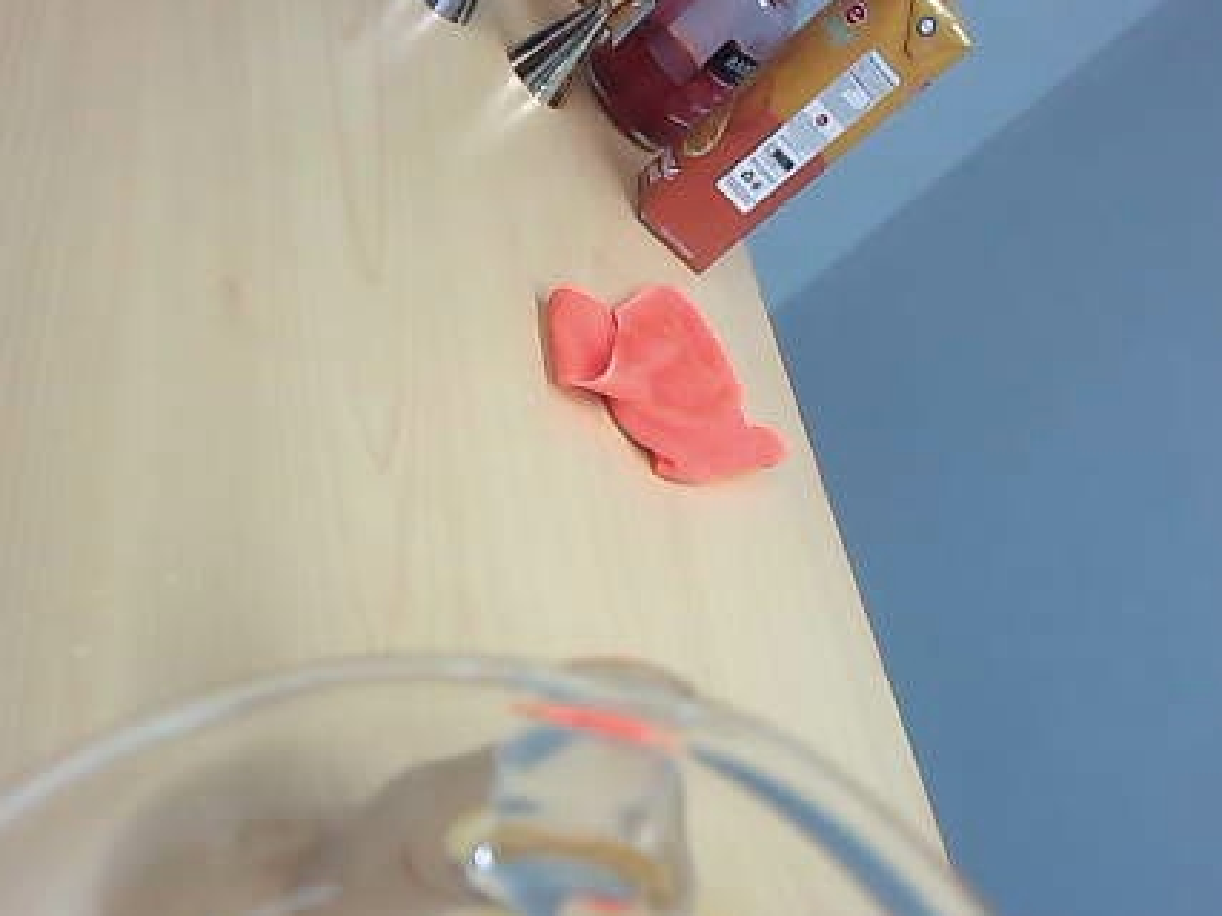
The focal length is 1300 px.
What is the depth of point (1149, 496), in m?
1.855
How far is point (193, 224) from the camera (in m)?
0.539
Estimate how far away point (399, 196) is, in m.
0.675
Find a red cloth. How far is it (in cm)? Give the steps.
Position in the image: (648, 356)
Opposite edges: (562, 287), (763, 465)
Size in pixels = √((763 − 562)² + (465 − 287)²) = 268 px
True size ≈ 16.4 cm
Depth = focal length × true size / size in pixels = 1300 × 16.4 / 268 = 79.6 cm
